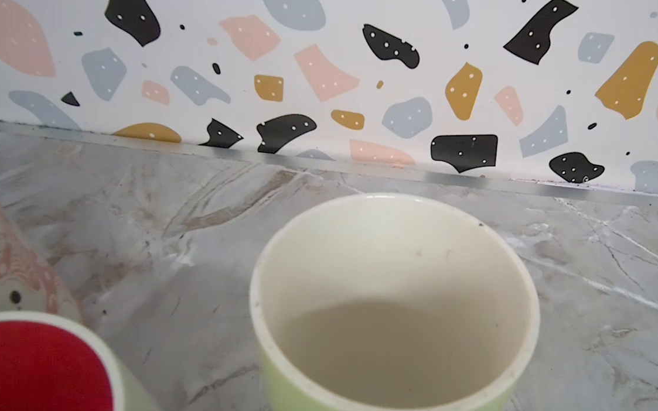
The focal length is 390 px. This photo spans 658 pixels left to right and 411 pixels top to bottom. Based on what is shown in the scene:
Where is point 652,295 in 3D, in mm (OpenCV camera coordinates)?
(213, 55, 224)

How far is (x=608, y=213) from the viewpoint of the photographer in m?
0.275

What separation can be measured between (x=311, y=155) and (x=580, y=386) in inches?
10.01

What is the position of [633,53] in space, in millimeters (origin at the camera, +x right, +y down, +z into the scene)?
(214, -100, 253)

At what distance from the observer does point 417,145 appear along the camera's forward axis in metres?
0.327

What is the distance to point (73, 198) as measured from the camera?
28.7 cm

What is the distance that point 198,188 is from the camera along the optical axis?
0.293m

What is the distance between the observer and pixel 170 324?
222mm

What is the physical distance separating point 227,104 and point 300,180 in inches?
3.29

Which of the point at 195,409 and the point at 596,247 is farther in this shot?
the point at 596,247

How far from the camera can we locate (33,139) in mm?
324

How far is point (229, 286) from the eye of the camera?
237mm

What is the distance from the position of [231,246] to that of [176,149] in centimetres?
11.0

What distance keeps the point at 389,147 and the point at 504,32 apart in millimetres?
117

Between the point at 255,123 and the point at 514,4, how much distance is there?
205 mm

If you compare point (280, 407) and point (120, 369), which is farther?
point (120, 369)

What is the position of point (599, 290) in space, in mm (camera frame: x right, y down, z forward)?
(177, 52, 228)

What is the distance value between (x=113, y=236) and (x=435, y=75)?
0.765ft

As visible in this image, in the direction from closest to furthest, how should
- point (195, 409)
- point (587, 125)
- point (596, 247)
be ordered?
1. point (195, 409)
2. point (596, 247)
3. point (587, 125)

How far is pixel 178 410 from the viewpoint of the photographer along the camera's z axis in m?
0.192

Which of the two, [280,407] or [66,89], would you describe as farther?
[66,89]

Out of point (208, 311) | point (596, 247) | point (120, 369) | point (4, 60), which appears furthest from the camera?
point (4, 60)

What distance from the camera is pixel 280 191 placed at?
290 mm
